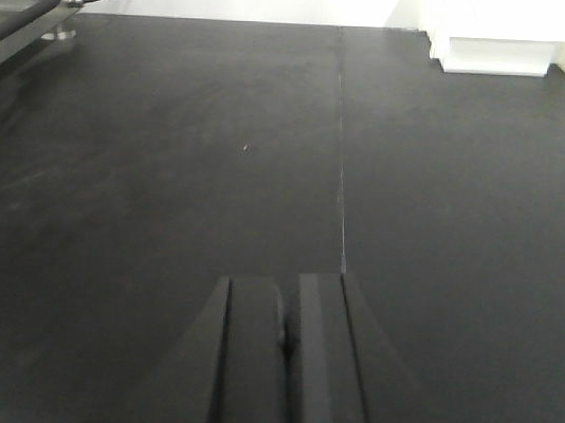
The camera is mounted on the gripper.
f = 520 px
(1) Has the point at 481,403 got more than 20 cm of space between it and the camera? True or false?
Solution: True.
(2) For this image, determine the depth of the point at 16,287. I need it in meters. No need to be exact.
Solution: 0.34 m.
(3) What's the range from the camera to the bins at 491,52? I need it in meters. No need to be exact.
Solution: 0.65 m.
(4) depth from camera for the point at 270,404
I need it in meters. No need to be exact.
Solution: 0.08 m.
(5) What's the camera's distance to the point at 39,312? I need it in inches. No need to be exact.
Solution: 13 in.
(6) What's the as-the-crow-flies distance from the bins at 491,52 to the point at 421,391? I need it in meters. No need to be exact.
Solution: 0.67 m.
